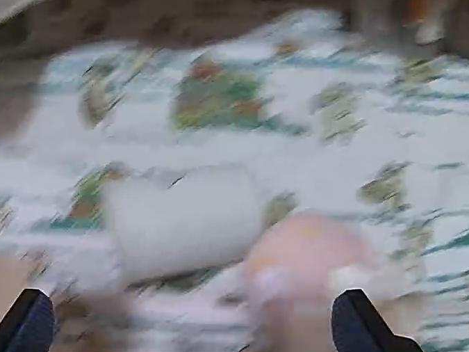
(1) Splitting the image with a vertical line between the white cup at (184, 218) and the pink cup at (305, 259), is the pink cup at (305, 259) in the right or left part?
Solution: right
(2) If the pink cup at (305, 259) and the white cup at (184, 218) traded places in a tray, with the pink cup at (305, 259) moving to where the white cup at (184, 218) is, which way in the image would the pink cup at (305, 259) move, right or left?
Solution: left
